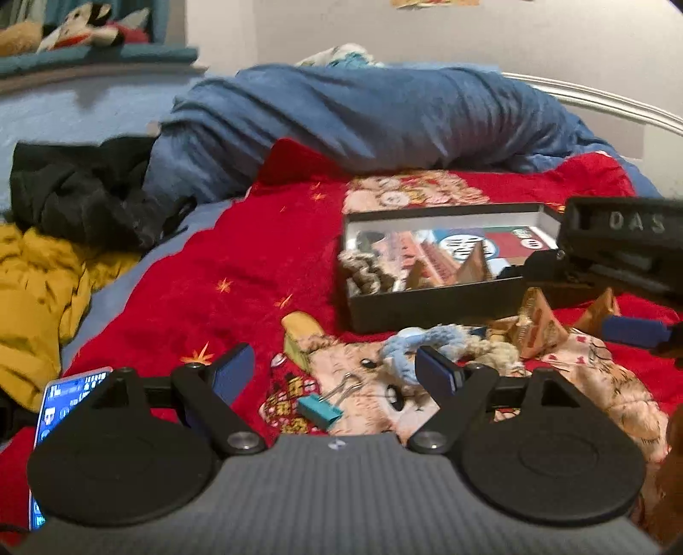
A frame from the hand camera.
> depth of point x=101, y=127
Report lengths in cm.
65.1 centimeters
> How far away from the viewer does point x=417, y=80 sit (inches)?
25.1 inches
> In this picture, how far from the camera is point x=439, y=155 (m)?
0.728 meters
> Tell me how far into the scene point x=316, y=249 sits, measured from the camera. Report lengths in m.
0.404 meters
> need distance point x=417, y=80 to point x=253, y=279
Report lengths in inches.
24.1 inches
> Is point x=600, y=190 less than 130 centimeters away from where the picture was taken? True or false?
true
